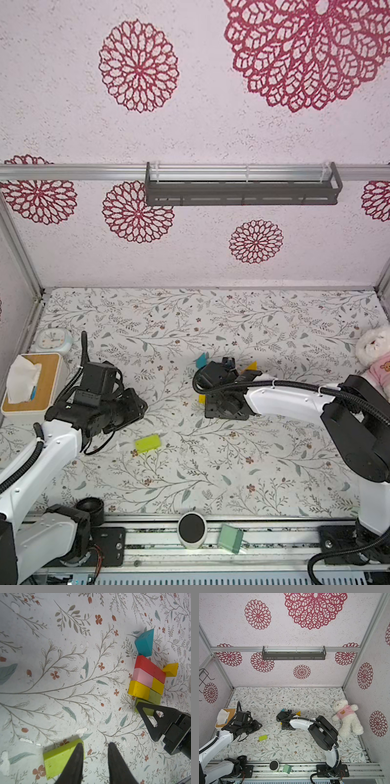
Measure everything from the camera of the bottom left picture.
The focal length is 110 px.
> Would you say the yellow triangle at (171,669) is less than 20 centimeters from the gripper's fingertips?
No
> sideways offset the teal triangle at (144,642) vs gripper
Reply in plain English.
For the fingers to line up with the teal triangle at (144,642), the hand should shift 10.3 centimeters right.
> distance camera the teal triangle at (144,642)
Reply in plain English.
In this image, the depth of the teal triangle at (144,642) is roughly 23.3 centimeters.
